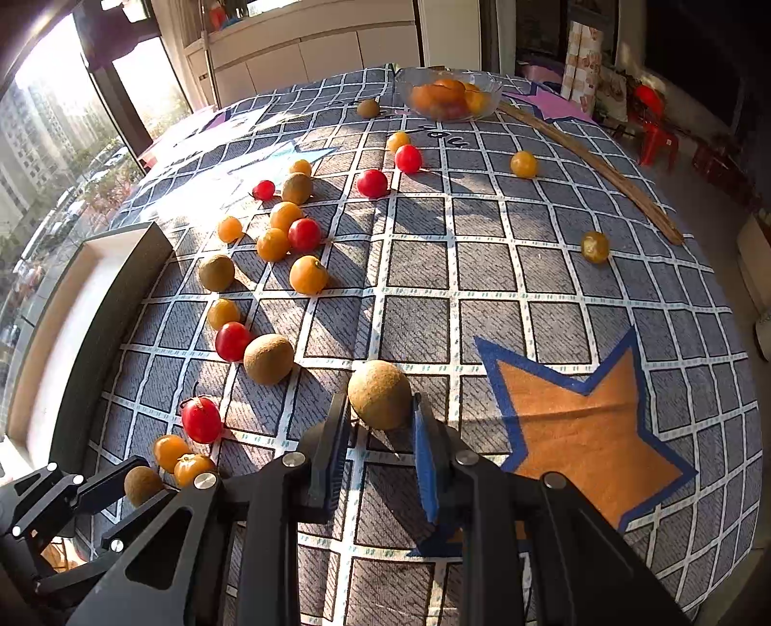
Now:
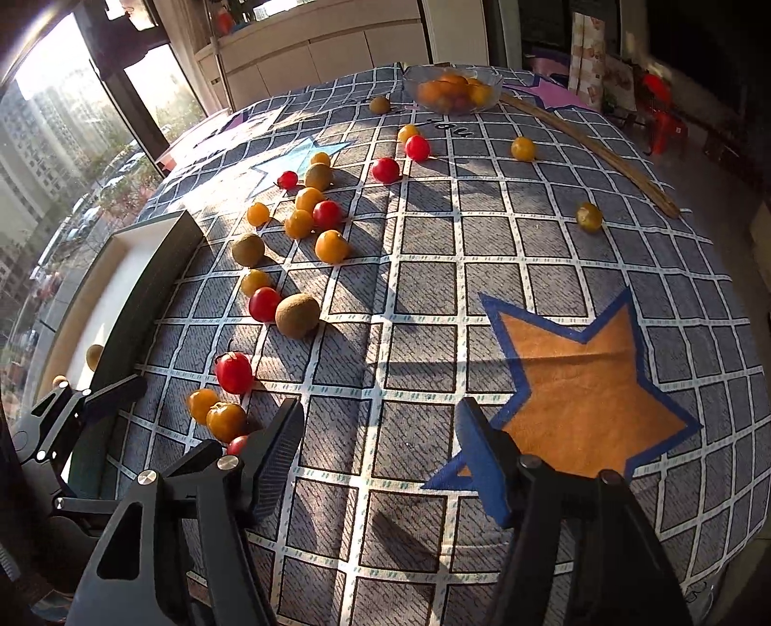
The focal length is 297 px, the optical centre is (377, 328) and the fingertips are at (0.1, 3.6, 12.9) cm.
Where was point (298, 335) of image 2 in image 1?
[270, 382]
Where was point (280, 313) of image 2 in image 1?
[248, 359]
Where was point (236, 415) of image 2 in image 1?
[205, 469]
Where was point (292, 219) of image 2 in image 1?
[265, 240]
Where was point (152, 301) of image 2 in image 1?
[118, 321]
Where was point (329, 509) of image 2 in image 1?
[310, 572]
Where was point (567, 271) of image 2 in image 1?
[571, 310]
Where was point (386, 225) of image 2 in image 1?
[370, 250]
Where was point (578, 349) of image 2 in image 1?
[579, 403]
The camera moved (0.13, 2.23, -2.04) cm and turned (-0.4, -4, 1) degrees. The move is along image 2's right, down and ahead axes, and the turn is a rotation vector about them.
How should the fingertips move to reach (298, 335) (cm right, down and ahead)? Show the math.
In image 1: (270, 382)
Lens distortion: too large to triangulate
Depth by eye ~ 15.8 cm
Right of the camera = (x - centre x) * depth / focal length = (298 - 377) * 15.8 / 297 = -4.2 cm
Down from the camera = (y - centre y) * depth / focal length = (335 - 328) * 15.8 / 297 = 0.4 cm
From the fingertips = (right, down, depth) - fingertips = (-4.2, 0.4, 15.8) - (0.1, 3.6, 12.9) = (-4.3, -3.2, 2.9) cm
Is that point where the fingertips would close? no
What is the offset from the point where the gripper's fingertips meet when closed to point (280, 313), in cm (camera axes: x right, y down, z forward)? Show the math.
In image 1: (248, 359)
Lens distortion: small
Corrected for the turn = (248, 359) rotated by (0.4, 4, -1) degrees = (273, 358)
Shift in y = 358 - 313 = 45 px
Pixels from centre = 358 - 328 = 30 px
Depth = (focal length * move down - pixels from centre * move ahead) / shift = (297 * 2.23 - 30 * (-2.04)) / 45 = (662.31 - (-61.2)) / 45 = 723.51 / 45 = 16.1 cm
Right of the camera ~ -5.5 cm
Down from the camera ~ -0.9 cm
From the fingertips = (right, down, depth) - fingertips = (-5.5, -0.9, 16.1) - (0.1, 3.6, 12.9) = (-5.6, -4.5, 3.2) cm
Is that point where the fingertips would close? no
